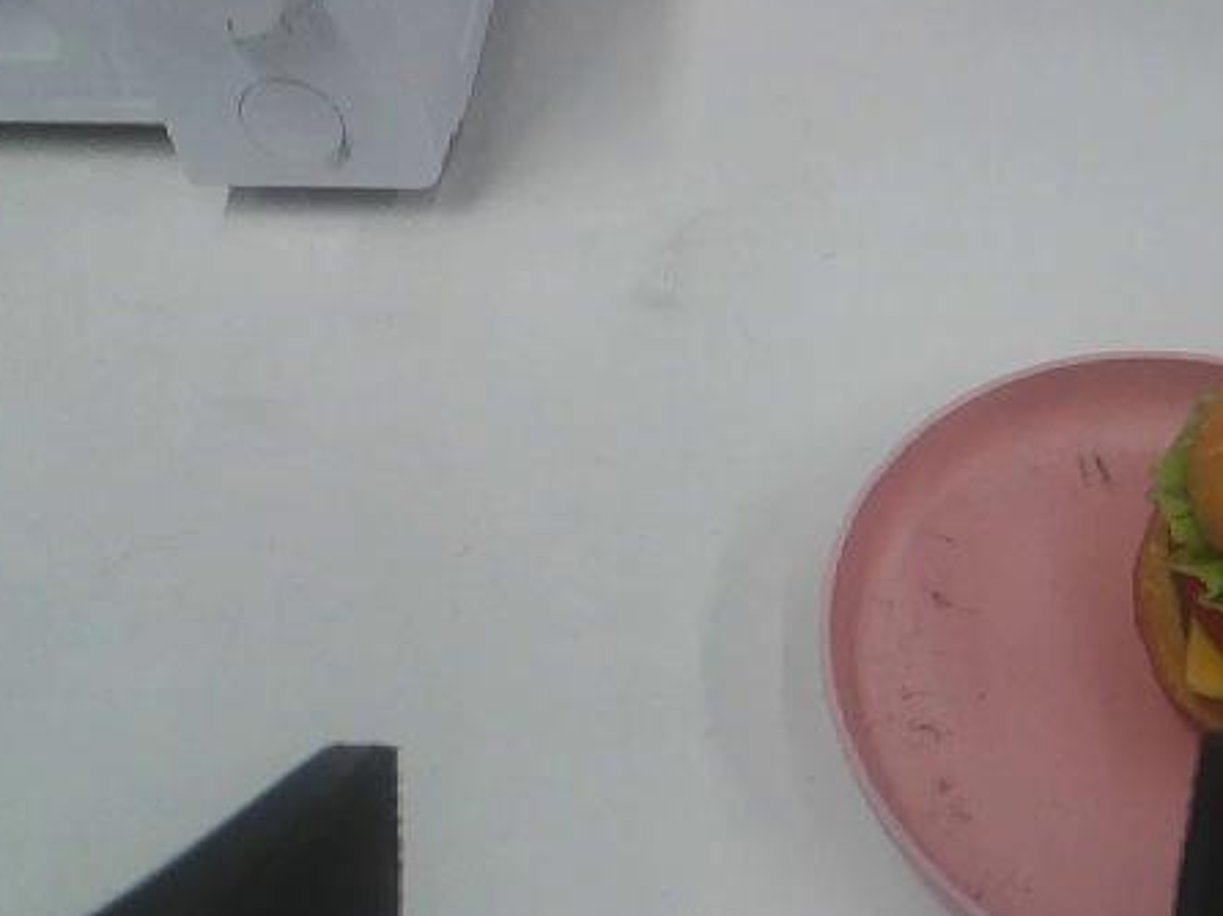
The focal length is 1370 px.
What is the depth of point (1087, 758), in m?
0.381
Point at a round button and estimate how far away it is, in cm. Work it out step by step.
Pixel: (289, 116)
Edges: (242, 122), (344, 122)
Apparent size = 344 − 242 = 102 px
Actual size ≈ 3.5 cm
Depth = focal length × actual size ÷ apparent size = 1370 × 3.5 ÷ 102 = 47.0 cm
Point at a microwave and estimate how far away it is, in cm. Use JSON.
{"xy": [289, 20], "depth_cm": 45.3}
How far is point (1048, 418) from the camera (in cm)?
43.8
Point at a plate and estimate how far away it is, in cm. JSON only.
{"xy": [1021, 752], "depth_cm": 38.2}
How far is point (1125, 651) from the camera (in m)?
0.402
